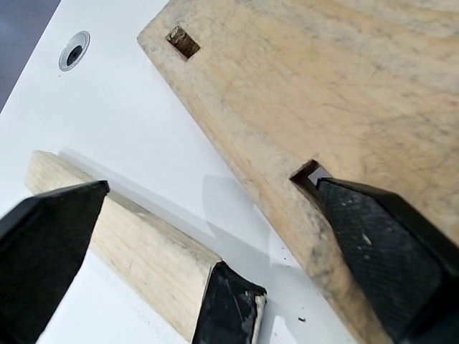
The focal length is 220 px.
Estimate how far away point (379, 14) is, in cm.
10.9
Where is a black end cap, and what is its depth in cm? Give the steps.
Position in the image: (228, 301)
Endpoints: (201, 301), (262, 315)
Size in the image = √((262 − 201)² + (315 − 301)²) = 63 px
Real size ≈ 2.9 cm
Depth = focal length × real size ÷ size in the image = 220 × 2.9 ÷ 63 = 10.1 cm
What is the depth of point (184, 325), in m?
0.10
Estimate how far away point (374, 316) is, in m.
0.07
